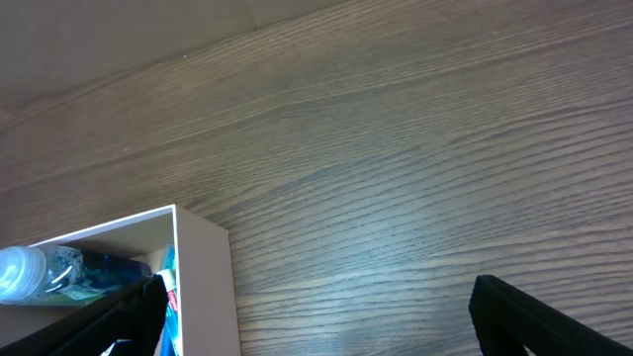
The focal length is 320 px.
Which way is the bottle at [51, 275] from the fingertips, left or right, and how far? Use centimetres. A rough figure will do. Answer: left: 22 cm
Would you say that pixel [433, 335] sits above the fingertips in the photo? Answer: no
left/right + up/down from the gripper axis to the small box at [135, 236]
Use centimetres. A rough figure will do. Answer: left: 18 cm; down: 12 cm
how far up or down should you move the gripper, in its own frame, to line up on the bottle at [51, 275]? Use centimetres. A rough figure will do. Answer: down: 12 cm
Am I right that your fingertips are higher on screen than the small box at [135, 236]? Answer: no
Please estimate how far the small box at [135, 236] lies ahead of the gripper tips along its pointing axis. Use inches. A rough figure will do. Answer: 8 in
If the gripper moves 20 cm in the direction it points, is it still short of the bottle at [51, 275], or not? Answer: no
